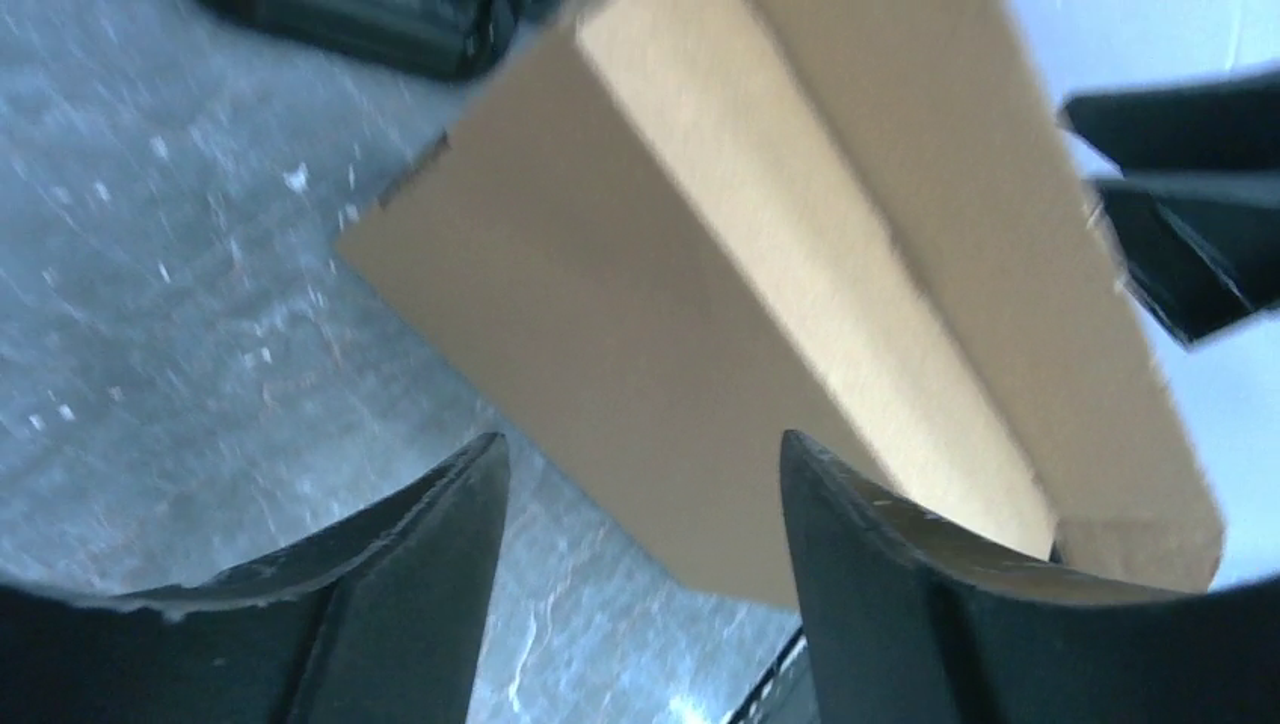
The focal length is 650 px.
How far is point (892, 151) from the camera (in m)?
0.186
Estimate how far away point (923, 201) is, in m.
0.193
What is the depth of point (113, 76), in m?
0.232
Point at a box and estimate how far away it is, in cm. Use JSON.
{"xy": [735, 234], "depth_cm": 16.3}
